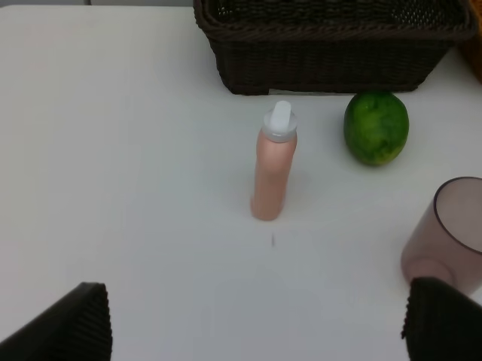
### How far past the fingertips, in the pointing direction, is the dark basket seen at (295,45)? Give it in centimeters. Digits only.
38.5

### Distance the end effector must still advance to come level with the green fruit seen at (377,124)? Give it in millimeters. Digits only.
326

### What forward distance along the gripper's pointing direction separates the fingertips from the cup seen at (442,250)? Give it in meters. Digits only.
0.184

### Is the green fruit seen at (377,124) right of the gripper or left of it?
right

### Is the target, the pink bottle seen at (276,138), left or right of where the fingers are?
right

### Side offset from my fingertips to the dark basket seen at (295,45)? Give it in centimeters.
right: 5.0

